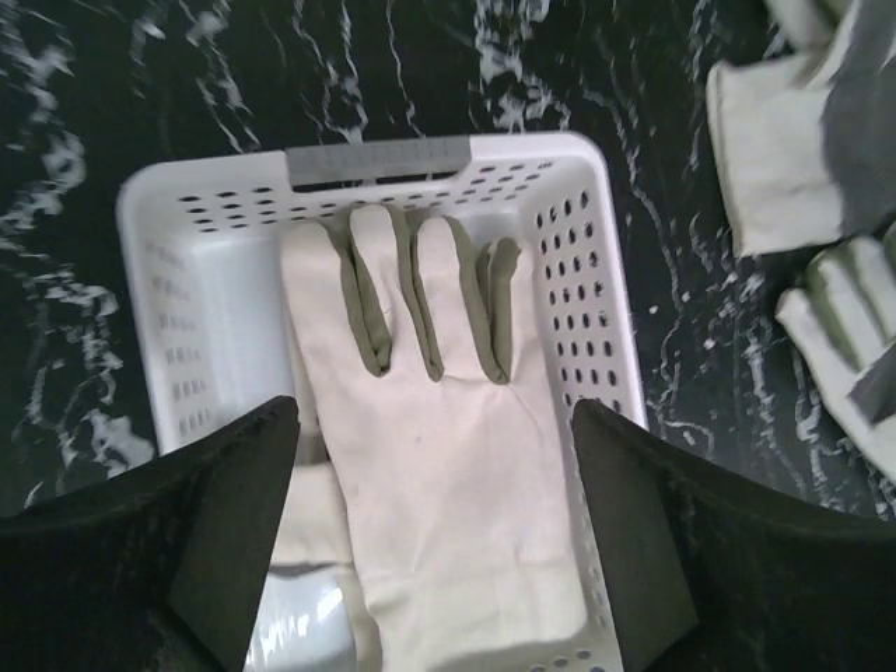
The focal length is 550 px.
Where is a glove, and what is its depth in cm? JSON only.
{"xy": [448, 434], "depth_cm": 30.3}
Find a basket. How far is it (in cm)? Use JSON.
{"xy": [378, 161], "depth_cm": 23.1}
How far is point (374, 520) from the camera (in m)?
0.277
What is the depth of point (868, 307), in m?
0.384
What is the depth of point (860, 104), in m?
0.383
